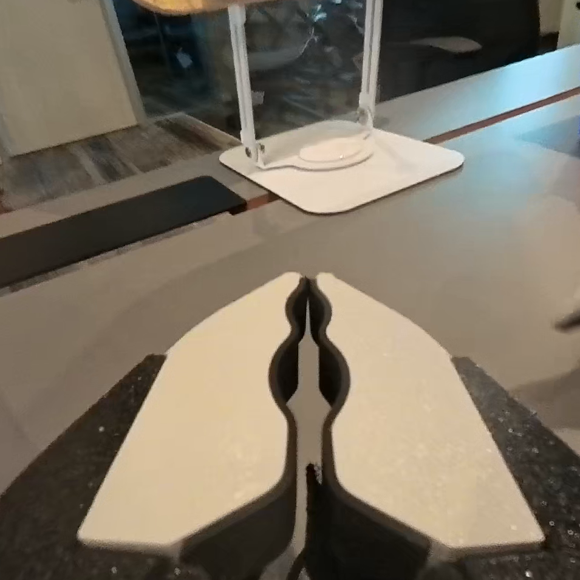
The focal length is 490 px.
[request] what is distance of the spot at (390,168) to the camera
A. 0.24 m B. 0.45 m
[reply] B.
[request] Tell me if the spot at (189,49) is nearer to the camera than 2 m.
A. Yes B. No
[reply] B.
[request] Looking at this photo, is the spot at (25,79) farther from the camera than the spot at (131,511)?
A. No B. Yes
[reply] B.
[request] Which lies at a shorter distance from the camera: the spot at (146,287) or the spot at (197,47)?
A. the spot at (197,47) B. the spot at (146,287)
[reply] B.
